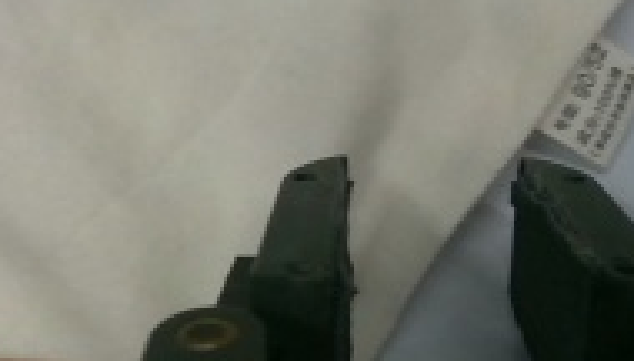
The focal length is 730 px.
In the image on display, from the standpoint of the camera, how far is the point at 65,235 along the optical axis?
0.123 metres

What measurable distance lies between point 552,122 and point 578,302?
0.051m

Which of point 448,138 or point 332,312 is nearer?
point 332,312

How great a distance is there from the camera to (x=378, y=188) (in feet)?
0.377

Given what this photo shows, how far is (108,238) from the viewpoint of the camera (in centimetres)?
11.6

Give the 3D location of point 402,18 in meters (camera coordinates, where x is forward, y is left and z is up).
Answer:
(0.124, -0.015, 0.028)

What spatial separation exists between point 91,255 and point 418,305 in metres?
0.050

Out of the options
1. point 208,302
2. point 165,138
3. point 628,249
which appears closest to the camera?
point 628,249

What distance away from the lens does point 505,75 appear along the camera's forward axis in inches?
4.66

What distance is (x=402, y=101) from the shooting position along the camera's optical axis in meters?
0.121

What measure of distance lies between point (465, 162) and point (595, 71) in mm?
27

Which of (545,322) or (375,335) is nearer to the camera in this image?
(545,322)

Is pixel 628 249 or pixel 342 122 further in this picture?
pixel 342 122

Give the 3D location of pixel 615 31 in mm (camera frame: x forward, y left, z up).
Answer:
(118, -50, 25)

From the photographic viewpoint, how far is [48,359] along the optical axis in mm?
98

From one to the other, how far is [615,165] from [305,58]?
0.054 metres

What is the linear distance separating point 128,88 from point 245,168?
0.037 meters

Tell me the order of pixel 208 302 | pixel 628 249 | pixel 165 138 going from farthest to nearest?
1. pixel 165 138
2. pixel 208 302
3. pixel 628 249

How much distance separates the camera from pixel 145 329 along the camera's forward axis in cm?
9.8

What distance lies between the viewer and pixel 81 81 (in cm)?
13.1

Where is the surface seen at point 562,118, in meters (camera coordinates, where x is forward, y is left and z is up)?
(0.115, -0.040, 0.010)

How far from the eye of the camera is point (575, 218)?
0.257ft

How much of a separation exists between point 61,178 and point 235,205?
40mm
